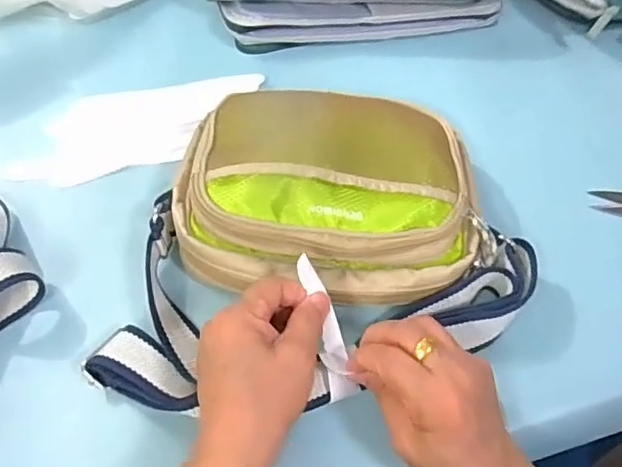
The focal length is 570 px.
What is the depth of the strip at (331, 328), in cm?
35.2
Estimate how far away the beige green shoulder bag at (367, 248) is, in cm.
40.1
